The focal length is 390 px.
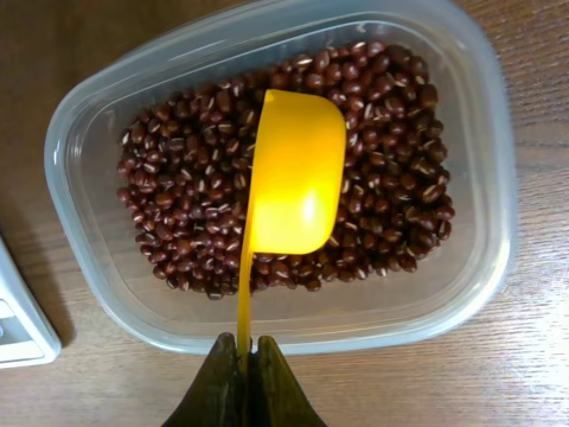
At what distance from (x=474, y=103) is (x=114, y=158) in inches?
7.25

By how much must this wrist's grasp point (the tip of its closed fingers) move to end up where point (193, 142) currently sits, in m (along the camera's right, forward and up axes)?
(-0.036, 0.089, 0.069)

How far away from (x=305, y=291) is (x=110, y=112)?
147 millimetres

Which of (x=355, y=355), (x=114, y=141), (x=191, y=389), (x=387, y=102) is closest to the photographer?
(x=191, y=389)

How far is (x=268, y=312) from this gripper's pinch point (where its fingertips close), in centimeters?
13.8

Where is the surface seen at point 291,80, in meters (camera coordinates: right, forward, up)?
(0.003, 0.172, 0.059)

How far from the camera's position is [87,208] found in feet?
0.758

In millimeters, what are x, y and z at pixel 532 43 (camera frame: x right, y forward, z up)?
(100, 163, 69)

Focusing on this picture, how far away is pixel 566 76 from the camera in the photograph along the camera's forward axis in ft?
0.542

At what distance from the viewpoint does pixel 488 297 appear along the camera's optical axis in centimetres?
19.8

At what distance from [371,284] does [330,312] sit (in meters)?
0.030

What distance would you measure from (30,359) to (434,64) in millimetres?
322

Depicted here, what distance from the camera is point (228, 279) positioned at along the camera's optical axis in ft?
0.670

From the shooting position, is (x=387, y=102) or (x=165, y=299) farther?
(x=165, y=299)

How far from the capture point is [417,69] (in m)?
0.165

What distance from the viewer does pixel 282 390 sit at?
0.214ft

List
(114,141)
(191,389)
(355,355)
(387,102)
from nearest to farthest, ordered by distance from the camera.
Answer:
1. (191,389)
2. (387,102)
3. (114,141)
4. (355,355)

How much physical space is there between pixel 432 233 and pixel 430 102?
0.057 m

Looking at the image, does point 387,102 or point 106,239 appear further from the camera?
point 106,239

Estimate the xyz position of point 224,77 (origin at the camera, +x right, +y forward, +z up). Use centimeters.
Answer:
(-2.9, 18.3, 6.5)

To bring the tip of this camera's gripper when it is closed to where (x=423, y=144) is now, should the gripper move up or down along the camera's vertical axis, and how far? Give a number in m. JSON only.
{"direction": "up", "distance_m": 0.065}

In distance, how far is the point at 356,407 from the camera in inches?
9.53

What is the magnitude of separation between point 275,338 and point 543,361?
140 millimetres

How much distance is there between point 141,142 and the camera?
191 millimetres

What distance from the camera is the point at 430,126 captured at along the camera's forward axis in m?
0.168

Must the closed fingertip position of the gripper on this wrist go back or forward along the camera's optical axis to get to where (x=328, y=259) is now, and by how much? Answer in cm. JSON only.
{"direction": "forward", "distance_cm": 9.8}

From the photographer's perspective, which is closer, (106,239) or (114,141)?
(114,141)
